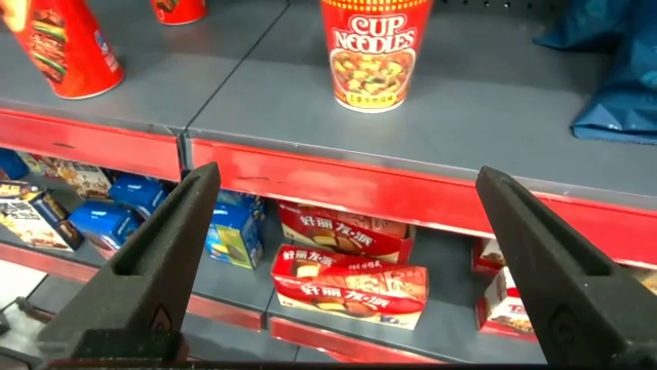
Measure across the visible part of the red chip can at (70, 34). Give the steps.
True size: about 6.4 cm
Endpoints: (31, 59), (95, 20)
Size in the image = sqrt((95 - 31)^2 + (59 - 20)^2) = 75 px
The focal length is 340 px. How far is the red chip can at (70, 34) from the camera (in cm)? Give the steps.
Distance = focal length * true size / size in the image = 340 * 6.4 / 75 = 29.0 cm
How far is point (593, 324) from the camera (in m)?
0.070
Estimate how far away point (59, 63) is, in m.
0.298
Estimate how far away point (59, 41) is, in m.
0.286
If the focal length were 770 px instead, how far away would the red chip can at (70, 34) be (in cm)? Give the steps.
Distance = focal length * true size / size in the image = 770 * 6.4 / 75 = 65.7 cm
